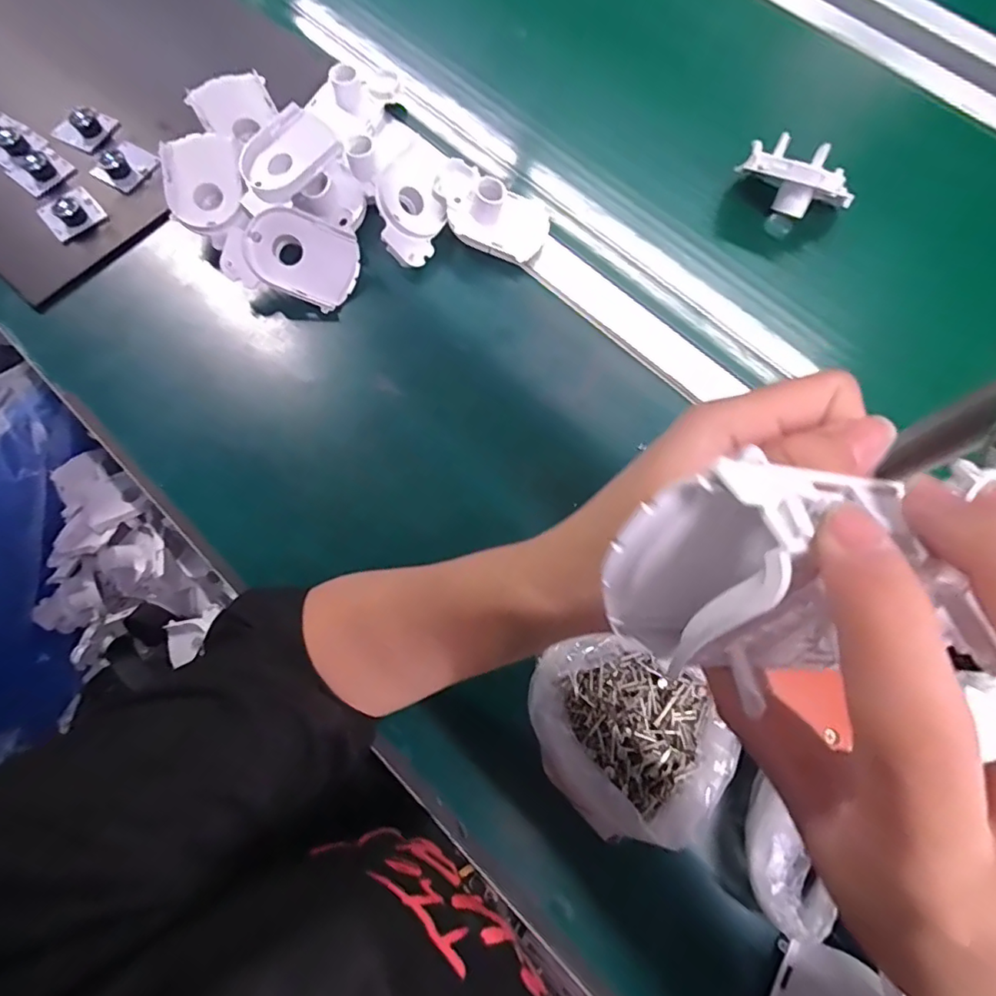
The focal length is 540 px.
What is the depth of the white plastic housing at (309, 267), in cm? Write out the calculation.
Opposite edges: (246, 232), (357, 279)
Real span: about 10.2 cm
Span in pixels = sqrt((357 - 246)^2 + (279 - 232)^2) = 121 px
Depth = focal length * real span / span in pixels = 540 * 10.2 / 121 = 45.5 cm
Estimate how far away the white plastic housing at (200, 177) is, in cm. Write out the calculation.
Opposite edges: (204, 132), (204, 235)
Real span: about 8.7 cm
Span in pixels = 235 - 132 = 103 px
Depth = focal length * real span / span in pixels = 540 * 8.7 / 103 = 45.6 cm
